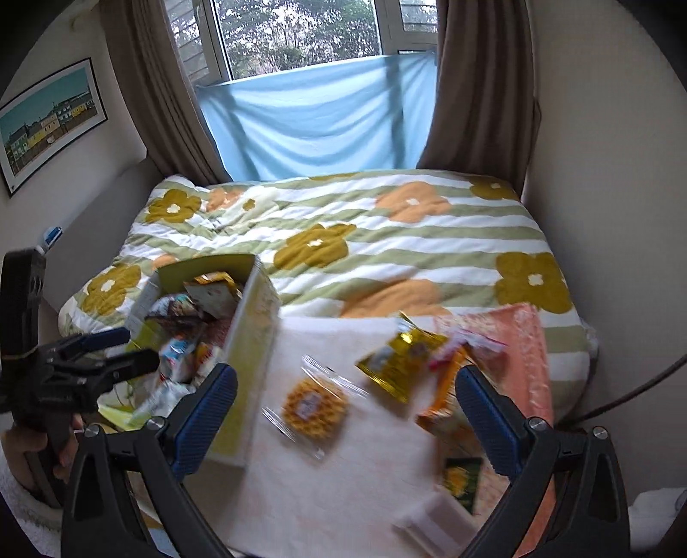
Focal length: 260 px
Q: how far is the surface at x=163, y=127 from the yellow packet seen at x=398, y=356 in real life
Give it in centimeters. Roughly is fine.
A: 163 cm.
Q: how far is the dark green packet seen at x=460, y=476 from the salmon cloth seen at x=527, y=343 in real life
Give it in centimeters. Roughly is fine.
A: 22 cm.
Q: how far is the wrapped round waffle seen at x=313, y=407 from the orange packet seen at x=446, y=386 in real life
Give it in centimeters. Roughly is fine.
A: 17 cm.
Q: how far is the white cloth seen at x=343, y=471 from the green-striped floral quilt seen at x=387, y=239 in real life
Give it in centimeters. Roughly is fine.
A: 69 cm.
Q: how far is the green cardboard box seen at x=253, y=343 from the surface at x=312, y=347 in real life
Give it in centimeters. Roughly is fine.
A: 10 cm.
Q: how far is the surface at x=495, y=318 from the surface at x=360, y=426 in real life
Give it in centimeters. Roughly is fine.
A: 28 cm.
